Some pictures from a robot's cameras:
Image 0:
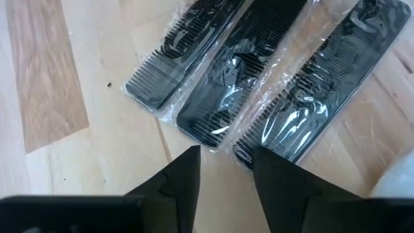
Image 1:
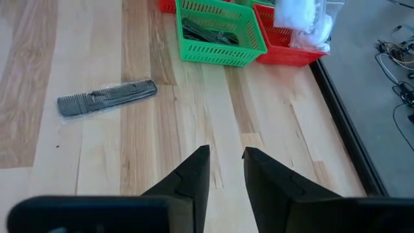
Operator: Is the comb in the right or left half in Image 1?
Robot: left
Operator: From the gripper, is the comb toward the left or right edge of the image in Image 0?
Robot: right
